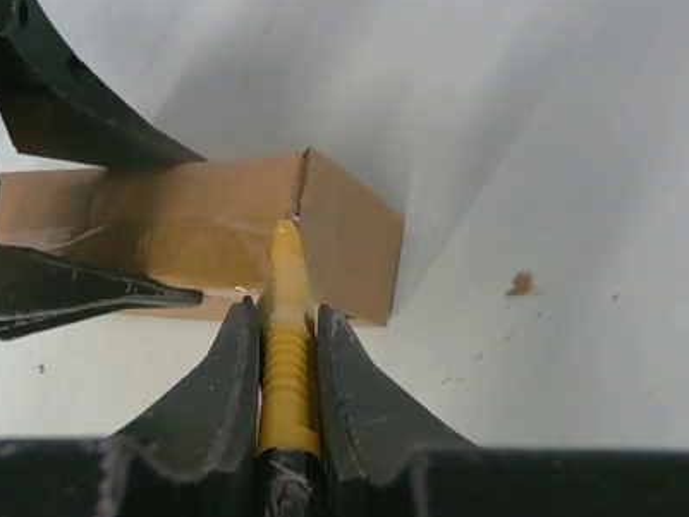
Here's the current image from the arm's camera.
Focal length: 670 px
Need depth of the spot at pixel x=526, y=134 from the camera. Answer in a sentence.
The camera is separated from the spot at pixel x=526, y=134 by 290mm.

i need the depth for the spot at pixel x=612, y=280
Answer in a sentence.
Measured from the camera, the spot at pixel x=612, y=280 is 268mm away.

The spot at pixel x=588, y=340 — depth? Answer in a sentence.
The image puts the spot at pixel x=588, y=340 at a depth of 267mm.

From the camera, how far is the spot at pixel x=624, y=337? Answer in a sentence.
The depth at the spot at pixel x=624, y=337 is 262mm.

